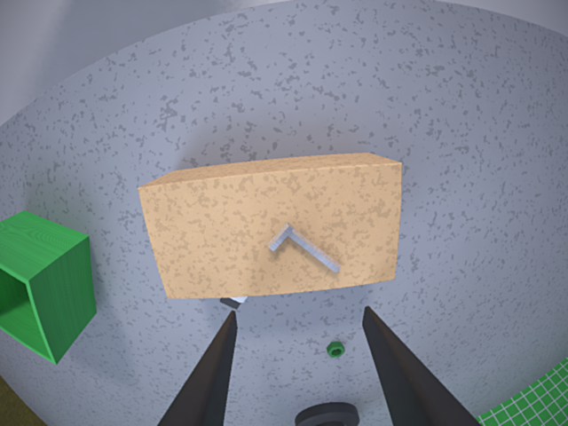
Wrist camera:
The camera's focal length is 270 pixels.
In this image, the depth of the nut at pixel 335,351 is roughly 10 inches.
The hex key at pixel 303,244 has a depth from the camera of 6 inches.
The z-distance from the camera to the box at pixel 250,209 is 6 inches.
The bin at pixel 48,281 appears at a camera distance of 6 inches.
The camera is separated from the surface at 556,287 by 10 inches.
